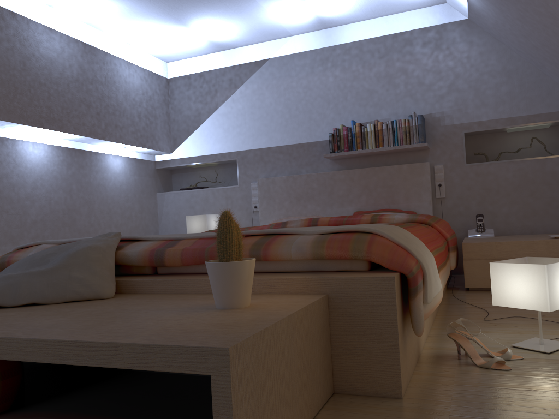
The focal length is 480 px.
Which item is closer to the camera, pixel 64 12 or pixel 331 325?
pixel 331 325

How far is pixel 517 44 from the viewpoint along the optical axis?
3831 millimetres

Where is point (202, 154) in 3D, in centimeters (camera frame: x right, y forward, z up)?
(-82, 518, 59)

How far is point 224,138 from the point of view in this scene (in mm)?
5078

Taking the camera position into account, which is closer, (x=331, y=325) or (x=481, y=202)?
(x=331, y=325)

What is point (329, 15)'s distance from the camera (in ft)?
14.3

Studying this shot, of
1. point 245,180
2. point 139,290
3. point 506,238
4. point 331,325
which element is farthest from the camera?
point 245,180

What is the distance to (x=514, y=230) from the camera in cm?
403

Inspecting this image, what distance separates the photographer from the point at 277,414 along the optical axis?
42.8 inches

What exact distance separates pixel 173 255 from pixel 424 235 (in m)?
1.26

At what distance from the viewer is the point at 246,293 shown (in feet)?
4.41

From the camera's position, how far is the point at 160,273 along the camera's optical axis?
1901mm

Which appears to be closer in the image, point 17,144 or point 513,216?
point 17,144

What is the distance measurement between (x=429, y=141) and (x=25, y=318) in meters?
3.69

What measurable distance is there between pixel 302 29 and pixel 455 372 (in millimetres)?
3793

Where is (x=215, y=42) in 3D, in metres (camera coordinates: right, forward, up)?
(-0.64, 4.84, 1.67)

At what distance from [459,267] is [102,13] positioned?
3.73 metres

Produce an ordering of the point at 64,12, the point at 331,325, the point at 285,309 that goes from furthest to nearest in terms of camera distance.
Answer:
the point at 64,12, the point at 331,325, the point at 285,309

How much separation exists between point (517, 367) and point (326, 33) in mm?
3779

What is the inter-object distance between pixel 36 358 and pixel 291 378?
59 centimetres

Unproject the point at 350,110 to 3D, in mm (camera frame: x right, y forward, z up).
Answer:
(667, 4569, 935)

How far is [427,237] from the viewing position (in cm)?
243

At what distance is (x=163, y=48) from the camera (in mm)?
4918
